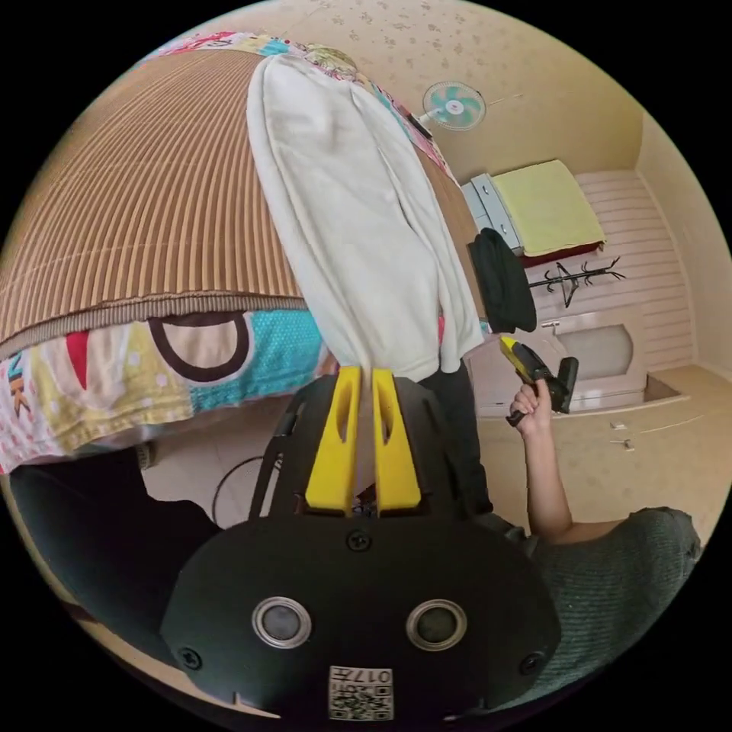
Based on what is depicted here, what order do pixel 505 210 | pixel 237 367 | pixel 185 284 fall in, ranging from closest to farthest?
1. pixel 185 284
2. pixel 237 367
3. pixel 505 210

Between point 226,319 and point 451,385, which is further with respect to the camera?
point 451,385

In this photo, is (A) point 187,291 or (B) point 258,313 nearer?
(A) point 187,291

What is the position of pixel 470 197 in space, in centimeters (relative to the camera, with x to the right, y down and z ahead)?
(92.3, -157.4, 141.0)

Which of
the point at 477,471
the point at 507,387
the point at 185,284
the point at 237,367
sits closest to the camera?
the point at 185,284

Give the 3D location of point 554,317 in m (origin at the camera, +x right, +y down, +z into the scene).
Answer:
(1.870, -0.561, 1.624)

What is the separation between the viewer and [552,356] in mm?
1736

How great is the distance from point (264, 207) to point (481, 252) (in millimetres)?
727

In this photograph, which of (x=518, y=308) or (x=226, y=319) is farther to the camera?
(x=518, y=308)

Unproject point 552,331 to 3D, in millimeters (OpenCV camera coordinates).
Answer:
(1872, -429, 1678)

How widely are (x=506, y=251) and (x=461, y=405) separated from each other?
1.947ft

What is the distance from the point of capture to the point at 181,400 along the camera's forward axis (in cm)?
10.7

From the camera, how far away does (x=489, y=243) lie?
0.583 meters

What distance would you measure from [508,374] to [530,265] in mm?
1169

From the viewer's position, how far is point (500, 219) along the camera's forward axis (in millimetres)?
1336

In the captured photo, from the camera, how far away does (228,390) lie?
0.134 meters

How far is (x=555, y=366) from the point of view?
5.657 feet

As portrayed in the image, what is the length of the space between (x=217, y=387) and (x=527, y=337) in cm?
251.7

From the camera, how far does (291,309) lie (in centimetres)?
16.1

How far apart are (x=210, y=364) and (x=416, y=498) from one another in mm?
135

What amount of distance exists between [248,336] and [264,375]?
0.034 m

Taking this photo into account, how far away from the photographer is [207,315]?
0.356 feet

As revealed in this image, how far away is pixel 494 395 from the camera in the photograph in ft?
7.212
